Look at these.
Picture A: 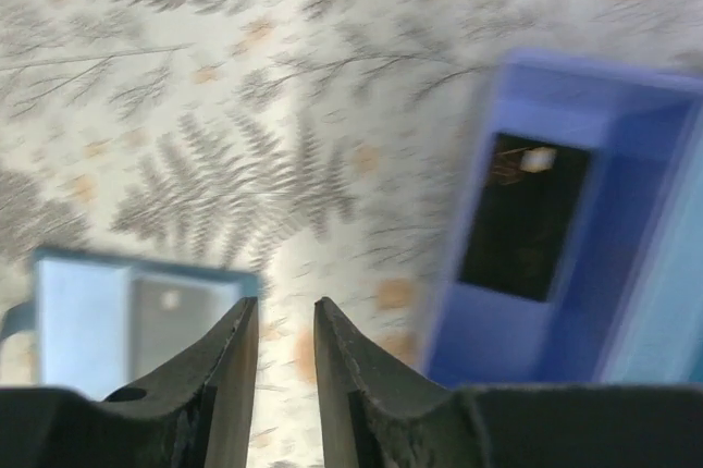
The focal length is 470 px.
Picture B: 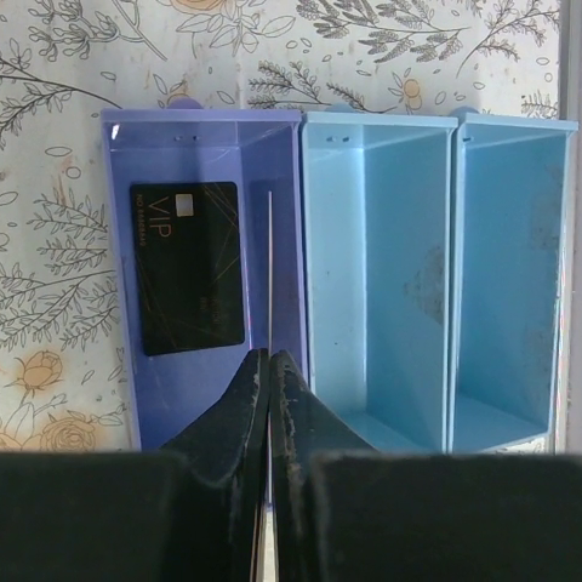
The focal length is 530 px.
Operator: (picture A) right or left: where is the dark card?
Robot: right
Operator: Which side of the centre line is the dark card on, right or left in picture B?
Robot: left
